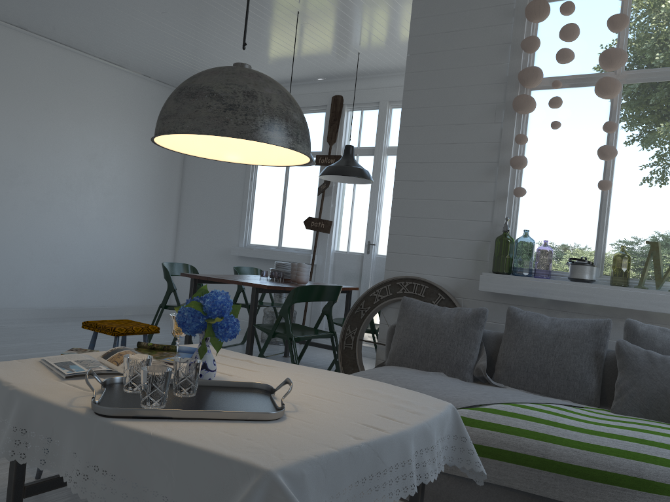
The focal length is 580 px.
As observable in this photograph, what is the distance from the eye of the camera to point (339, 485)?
5.25ft

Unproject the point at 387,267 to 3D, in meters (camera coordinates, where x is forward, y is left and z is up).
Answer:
(4.78, -0.43, -0.05)

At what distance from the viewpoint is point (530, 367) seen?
352 centimetres

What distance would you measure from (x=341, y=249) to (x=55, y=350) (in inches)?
146

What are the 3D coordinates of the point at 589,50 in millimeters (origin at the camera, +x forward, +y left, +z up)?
(4060, -1779, 1477)

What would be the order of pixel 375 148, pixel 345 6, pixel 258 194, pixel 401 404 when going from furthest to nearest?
pixel 258 194 > pixel 375 148 > pixel 345 6 > pixel 401 404

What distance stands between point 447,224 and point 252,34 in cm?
367

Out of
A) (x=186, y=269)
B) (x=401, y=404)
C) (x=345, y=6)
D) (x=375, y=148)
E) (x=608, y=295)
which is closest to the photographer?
(x=401, y=404)

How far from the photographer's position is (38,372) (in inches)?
82.1

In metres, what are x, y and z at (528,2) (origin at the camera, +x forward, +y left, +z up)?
(4.25, -1.42, 1.90)

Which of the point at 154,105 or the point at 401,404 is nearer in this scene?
the point at 401,404

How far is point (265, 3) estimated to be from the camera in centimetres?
579

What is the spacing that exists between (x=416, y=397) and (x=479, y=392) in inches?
45.0

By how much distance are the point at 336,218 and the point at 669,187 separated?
186 inches

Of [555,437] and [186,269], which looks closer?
[555,437]

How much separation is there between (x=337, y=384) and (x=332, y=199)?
5737 mm

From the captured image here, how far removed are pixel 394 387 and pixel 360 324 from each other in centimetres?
234

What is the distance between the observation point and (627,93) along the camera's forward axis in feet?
12.8

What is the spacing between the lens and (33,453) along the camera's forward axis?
1.78m

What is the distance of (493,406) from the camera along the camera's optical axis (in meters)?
3.05

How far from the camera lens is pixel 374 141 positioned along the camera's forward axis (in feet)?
25.3

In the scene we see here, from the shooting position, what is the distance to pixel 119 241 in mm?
8739

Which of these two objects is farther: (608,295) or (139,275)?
(139,275)
